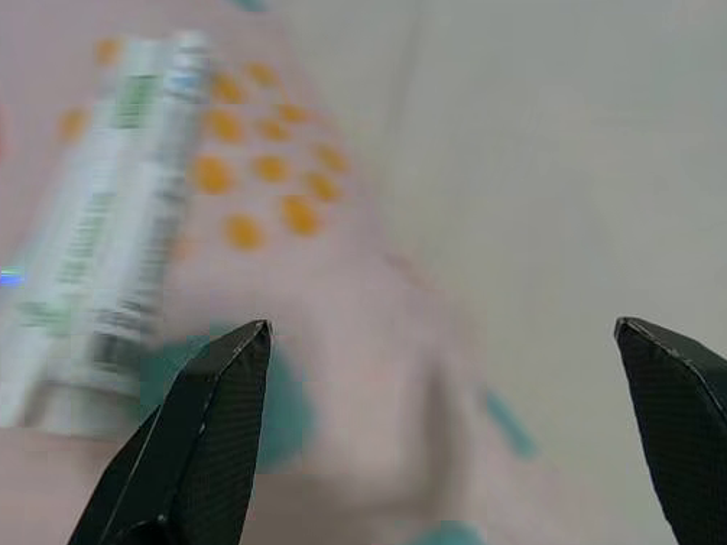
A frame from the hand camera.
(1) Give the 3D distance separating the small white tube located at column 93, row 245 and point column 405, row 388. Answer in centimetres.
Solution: 11 centimetres
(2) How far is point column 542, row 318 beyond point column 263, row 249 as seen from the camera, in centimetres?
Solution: 15 centimetres
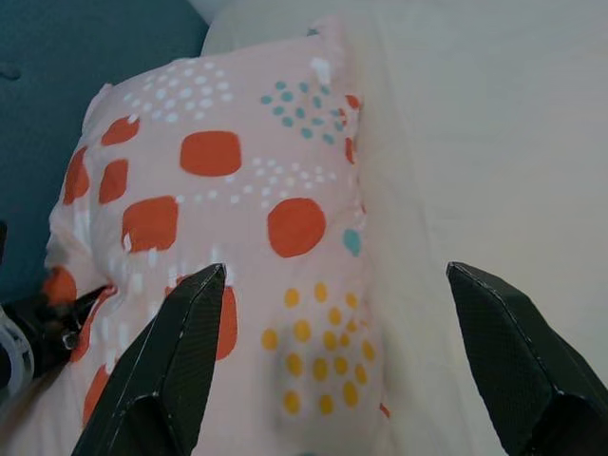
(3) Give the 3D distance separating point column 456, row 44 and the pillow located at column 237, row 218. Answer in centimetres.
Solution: 37 centimetres
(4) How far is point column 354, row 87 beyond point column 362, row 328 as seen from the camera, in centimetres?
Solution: 19 centimetres
